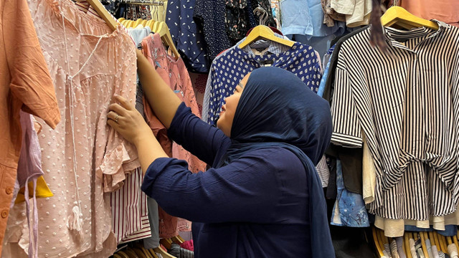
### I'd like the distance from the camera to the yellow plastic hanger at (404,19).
7.9 feet.

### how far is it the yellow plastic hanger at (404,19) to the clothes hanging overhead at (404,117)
1.2 feet.

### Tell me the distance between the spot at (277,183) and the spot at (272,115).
0.6 feet.

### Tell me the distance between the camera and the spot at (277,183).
5.7 feet.

